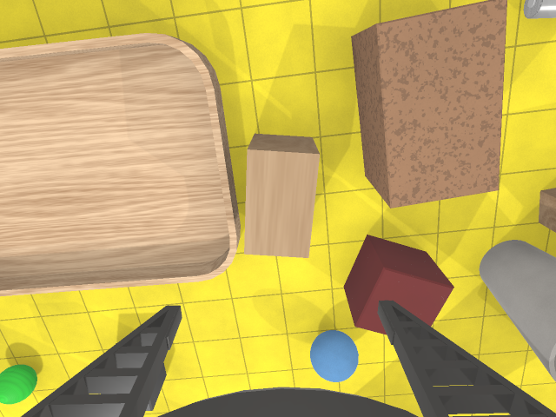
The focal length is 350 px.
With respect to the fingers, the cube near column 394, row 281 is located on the right.
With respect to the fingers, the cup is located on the right.
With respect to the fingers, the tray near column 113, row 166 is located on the left.
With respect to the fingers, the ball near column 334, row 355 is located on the right.
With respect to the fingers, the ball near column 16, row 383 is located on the left.
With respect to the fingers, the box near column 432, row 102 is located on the right.
